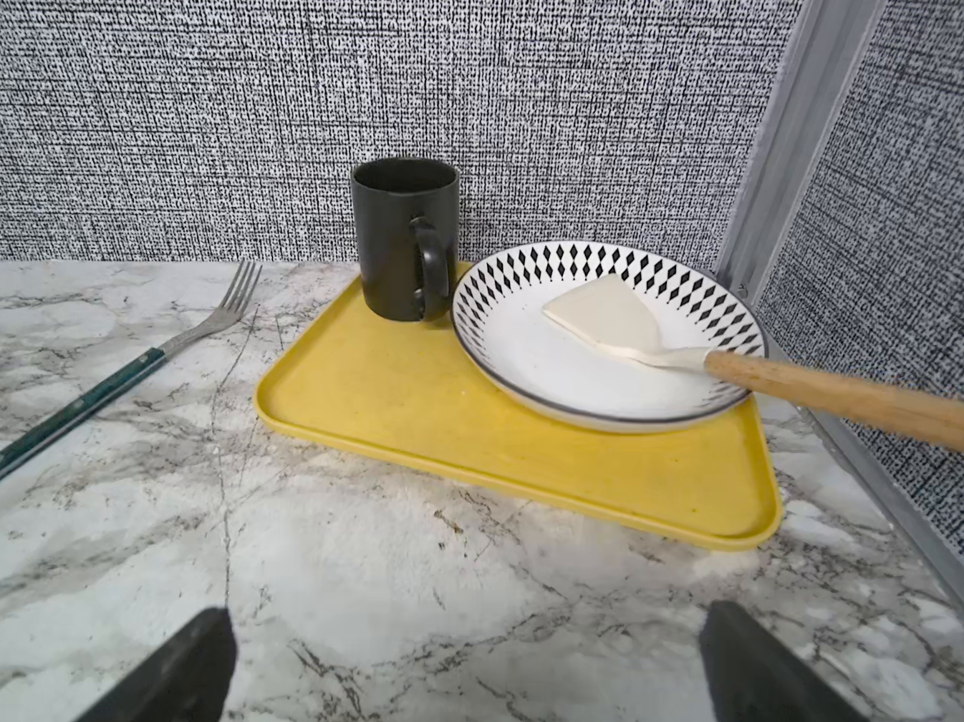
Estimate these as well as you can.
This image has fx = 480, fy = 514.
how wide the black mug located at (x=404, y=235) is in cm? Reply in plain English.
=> Edge to edge, the black mug located at (x=404, y=235) spans 7.6 centimeters.
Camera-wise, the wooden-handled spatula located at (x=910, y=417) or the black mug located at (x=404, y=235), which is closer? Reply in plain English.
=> Looking at the wooden-handled spatula located at (x=910, y=417) and the black mug located at (x=404, y=235), what sits nearer the lens is the wooden-handled spatula.
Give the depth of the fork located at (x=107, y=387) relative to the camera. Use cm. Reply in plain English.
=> In this image, the depth of the fork located at (x=107, y=387) is roughly 31.5 centimeters.
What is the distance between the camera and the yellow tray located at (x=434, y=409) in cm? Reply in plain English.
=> The distance from the camera to the yellow tray located at (x=434, y=409) is 31.2 centimeters.
